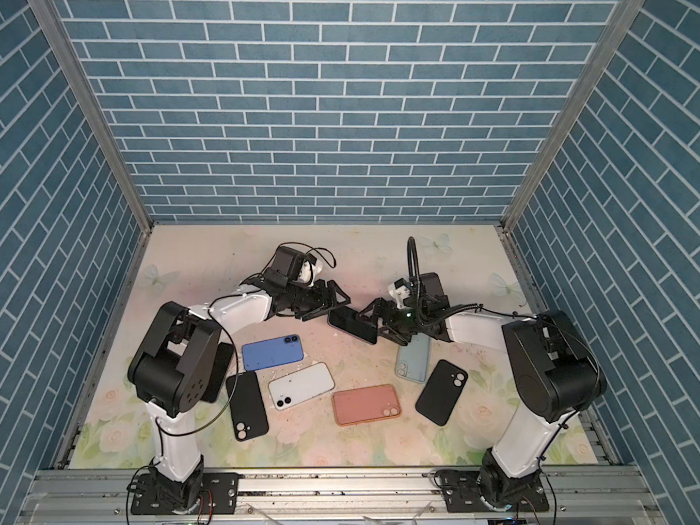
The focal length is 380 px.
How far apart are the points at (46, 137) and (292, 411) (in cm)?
80.1
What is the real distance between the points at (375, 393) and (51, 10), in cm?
108.0
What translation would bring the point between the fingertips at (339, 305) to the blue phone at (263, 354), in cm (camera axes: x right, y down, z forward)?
-19.0, 12.6, 3.4
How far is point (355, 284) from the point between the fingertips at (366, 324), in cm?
15.8
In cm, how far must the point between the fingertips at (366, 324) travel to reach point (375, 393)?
16.6
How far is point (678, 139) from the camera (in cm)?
69.2
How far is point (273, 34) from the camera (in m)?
0.835
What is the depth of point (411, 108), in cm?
96.6
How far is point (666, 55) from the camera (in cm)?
72.2
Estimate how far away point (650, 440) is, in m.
0.751
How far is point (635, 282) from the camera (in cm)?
78.6
